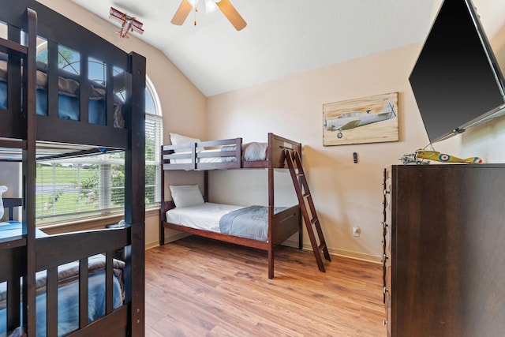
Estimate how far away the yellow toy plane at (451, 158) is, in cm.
116.0
